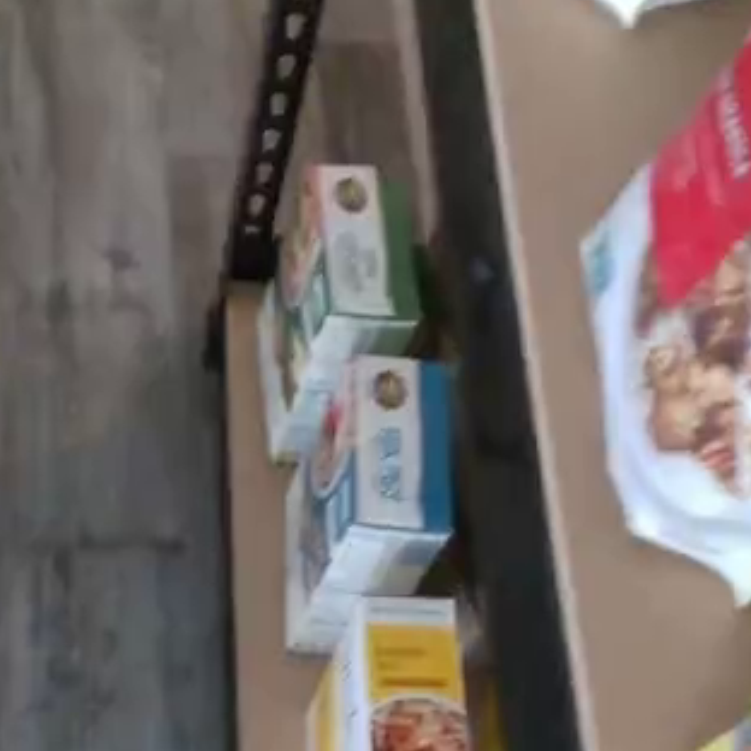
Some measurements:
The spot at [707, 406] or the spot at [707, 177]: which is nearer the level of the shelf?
The spot at [707, 406].
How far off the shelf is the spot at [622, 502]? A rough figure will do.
Approximately 0 inches.
